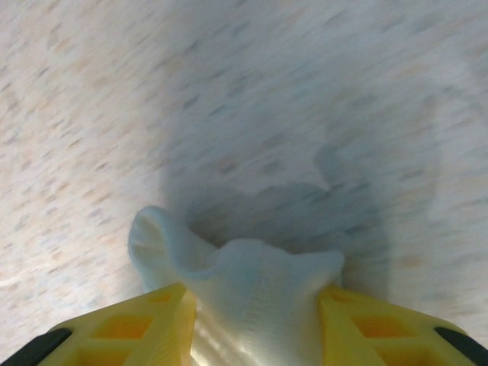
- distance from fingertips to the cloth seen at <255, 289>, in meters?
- 0.014 m
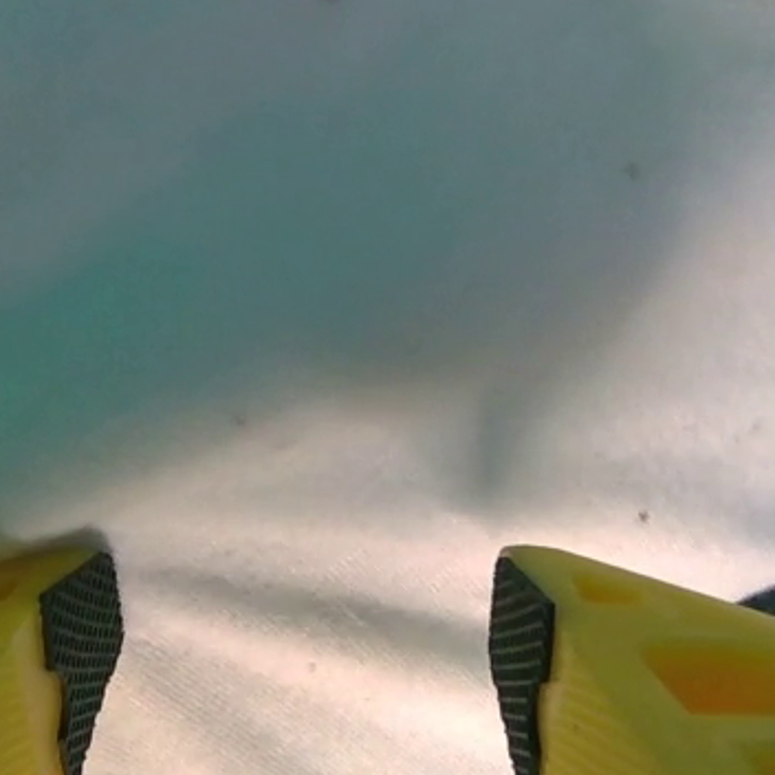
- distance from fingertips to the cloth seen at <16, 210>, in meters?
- 0.050 m
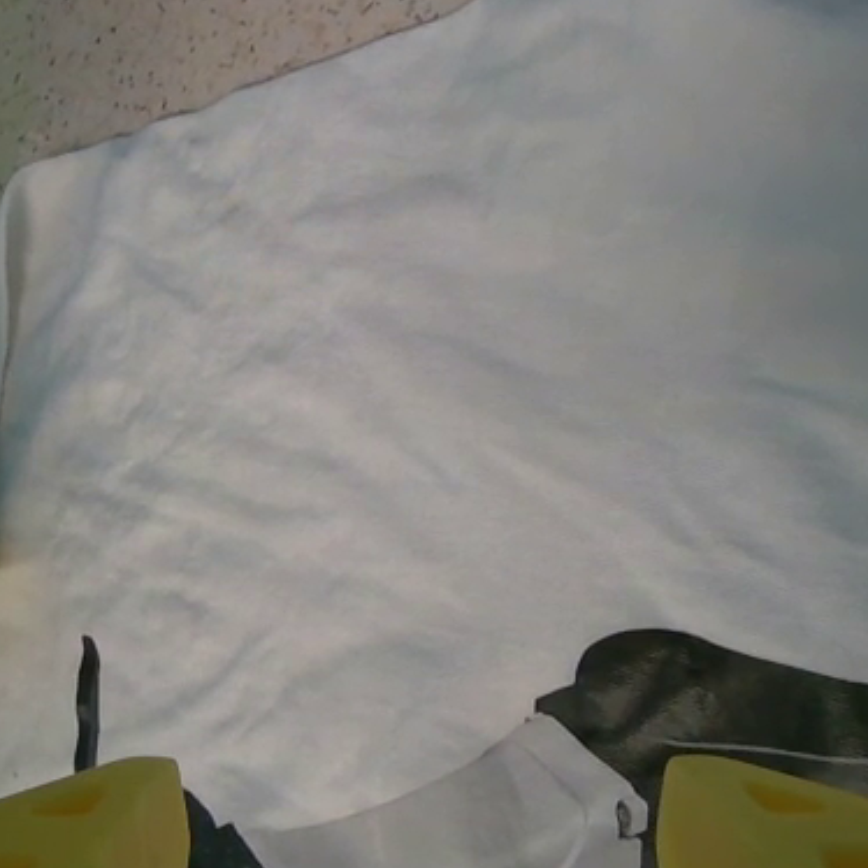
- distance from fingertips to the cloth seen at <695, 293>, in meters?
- 0.112 m
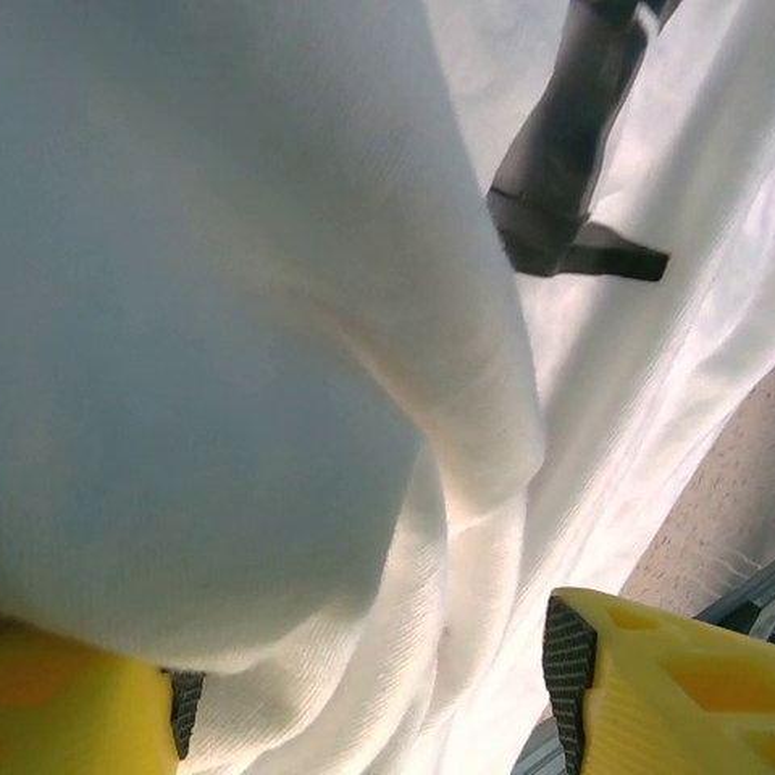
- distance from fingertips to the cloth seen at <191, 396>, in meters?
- 0.045 m
